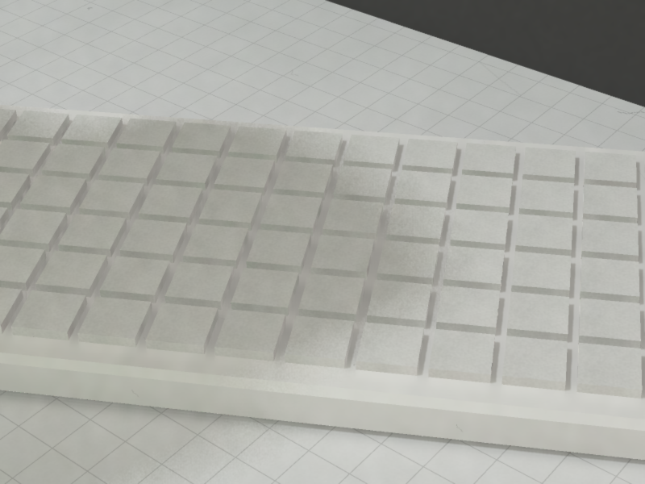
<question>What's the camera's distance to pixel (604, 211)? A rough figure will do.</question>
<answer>15 inches.</answer>
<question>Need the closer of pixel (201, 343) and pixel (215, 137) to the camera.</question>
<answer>Pixel (201, 343).</answer>
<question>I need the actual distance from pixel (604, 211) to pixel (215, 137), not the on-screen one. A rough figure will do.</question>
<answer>5 inches.</answer>
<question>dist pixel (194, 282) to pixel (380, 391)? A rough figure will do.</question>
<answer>3 inches.</answer>
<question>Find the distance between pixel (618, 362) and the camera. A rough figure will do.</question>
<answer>13 inches.</answer>
